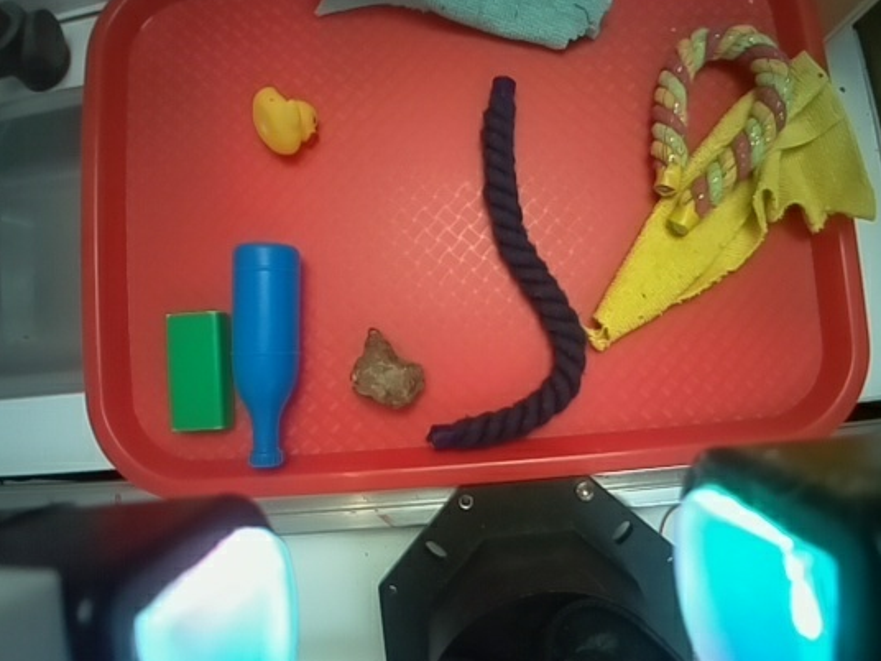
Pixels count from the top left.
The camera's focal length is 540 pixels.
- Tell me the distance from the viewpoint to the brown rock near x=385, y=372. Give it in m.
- 0.253 meters
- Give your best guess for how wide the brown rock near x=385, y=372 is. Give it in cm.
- 3.4 centimeters
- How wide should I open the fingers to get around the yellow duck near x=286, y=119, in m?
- 0.032 meters
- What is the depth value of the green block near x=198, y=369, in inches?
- 10.6 inches
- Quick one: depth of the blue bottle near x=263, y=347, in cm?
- 25.5 centimeters
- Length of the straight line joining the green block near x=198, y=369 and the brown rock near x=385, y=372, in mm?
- 100 millimeters
